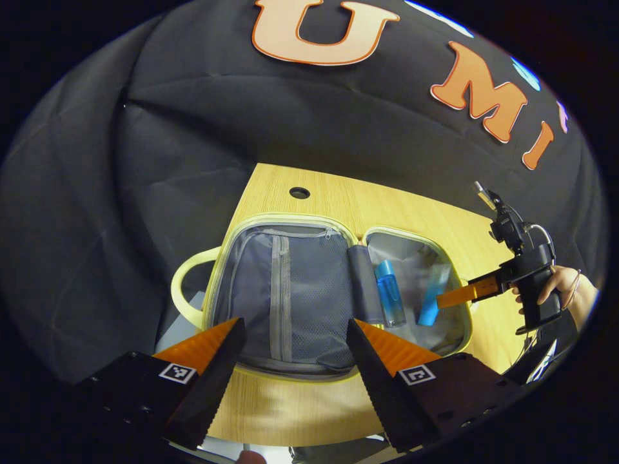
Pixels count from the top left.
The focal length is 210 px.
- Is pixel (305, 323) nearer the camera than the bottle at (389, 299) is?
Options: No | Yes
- Yes
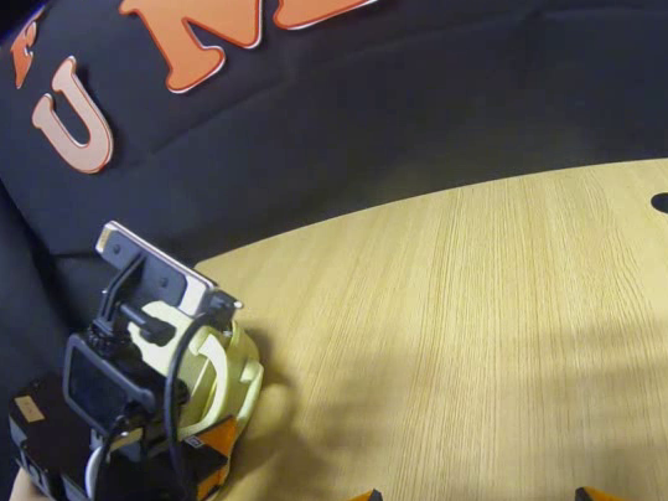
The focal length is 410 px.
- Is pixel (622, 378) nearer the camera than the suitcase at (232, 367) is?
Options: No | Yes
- Yes
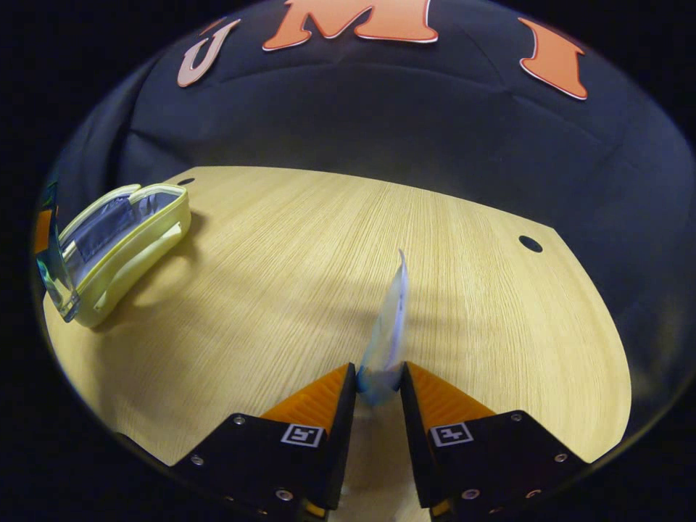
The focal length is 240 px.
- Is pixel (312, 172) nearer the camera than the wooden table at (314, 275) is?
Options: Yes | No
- No
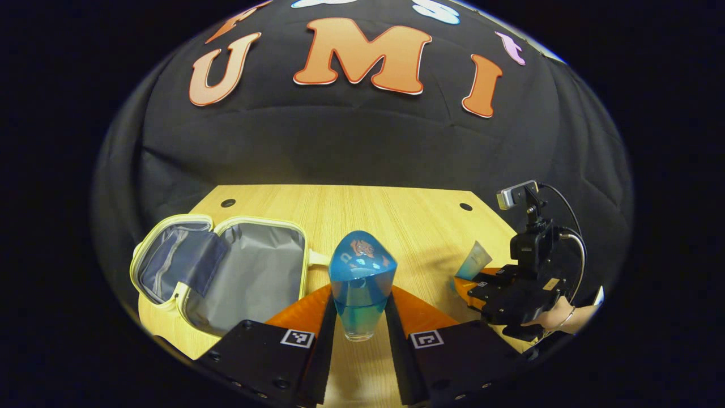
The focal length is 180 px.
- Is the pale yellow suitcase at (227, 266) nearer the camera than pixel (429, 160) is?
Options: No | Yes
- Yes
